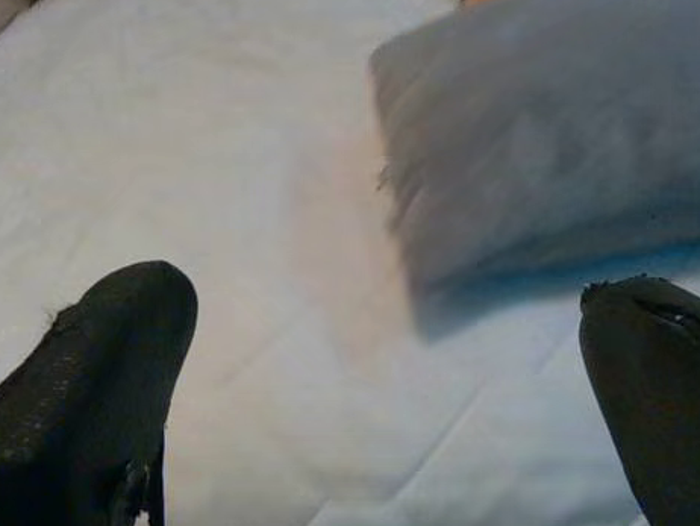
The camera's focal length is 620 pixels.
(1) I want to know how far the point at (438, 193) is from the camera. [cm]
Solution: 35.9cm
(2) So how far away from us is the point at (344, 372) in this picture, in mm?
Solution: 362mm
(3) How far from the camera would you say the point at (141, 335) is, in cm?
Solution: 8.0cm
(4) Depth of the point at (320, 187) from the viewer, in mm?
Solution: 514mm
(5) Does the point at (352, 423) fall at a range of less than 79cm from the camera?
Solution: yes
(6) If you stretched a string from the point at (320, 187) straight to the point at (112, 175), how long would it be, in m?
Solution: 0.208m
